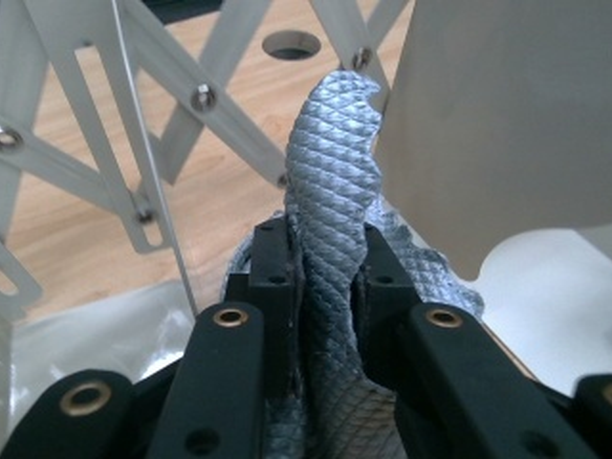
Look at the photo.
* **shallower of the grey textured cloth @ [335, 192] and the spot at pixel [480, 64]:** the grey textured cloth @ [335, 192]
* **the spot at pixel [109, 329] vs the spot at pixel [345, 111] farther:** the spot at pixel [109, 329]
* **the spot at pixel [375, 370] vs the spot at pixel [486, 100] closest:** the spot at pixel [375, 370]
* **camera range to the spot at pixel [220, 217]:** 23.5cm
* **real distance the spot at pixel [220, 217] to the grey textured cloth @ [335, 192]:** 15.7cm
